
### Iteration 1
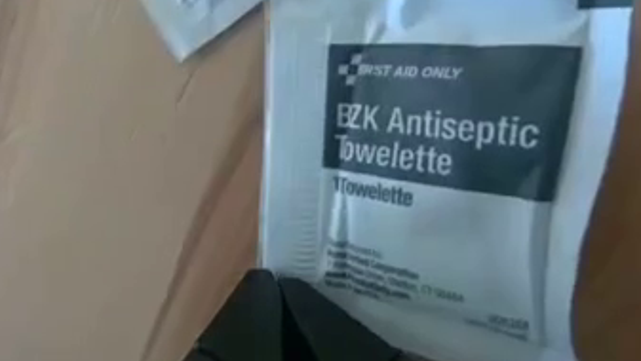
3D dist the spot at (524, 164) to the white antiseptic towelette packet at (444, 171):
1.1 cm

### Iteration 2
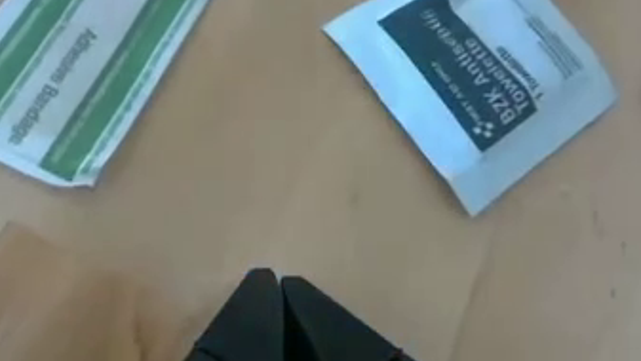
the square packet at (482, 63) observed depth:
14.8 cm

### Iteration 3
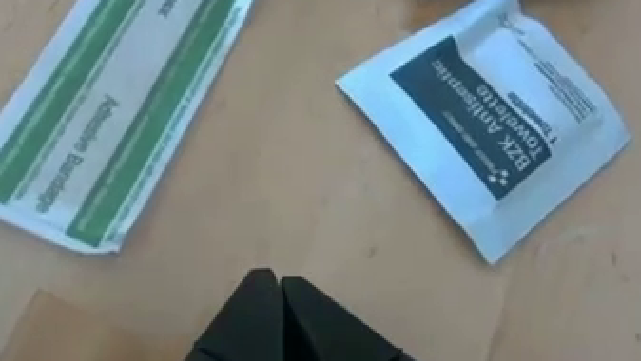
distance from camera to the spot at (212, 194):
12.4 cm
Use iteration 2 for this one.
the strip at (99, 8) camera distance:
12.2 cm

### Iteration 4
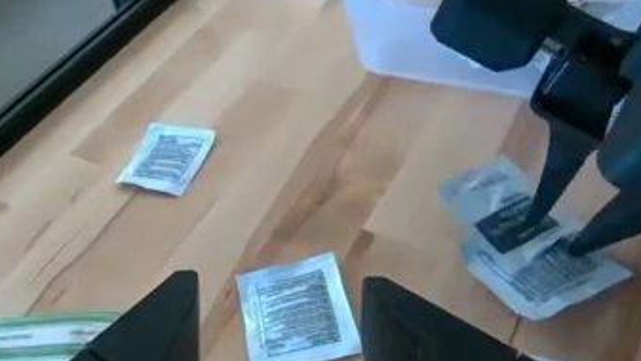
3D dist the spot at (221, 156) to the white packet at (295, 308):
12.9 cm

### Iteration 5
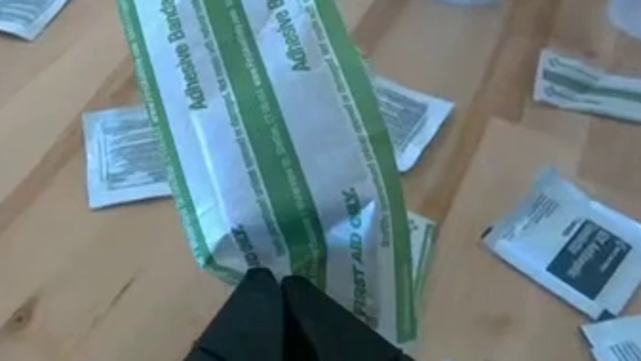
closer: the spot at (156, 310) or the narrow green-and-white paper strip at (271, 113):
the narrow green-and-white paper strip at (271, 113)
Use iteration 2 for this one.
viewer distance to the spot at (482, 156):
14.1 cm
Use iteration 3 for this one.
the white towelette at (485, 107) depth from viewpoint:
15.1 cm
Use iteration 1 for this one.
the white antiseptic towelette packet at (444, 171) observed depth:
9.6 cm
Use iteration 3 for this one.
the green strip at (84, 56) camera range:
12.7 cm
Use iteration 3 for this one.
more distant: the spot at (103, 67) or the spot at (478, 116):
the spot at (478, 116)
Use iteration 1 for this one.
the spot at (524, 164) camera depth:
9.1 cm
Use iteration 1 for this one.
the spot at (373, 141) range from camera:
9.9 cm
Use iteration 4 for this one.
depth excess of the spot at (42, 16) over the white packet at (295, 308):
214.6 cm
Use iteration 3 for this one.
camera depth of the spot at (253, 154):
13.0 cm
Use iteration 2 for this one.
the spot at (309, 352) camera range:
8.1 cm
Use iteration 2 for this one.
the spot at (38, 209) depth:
10.6 cm
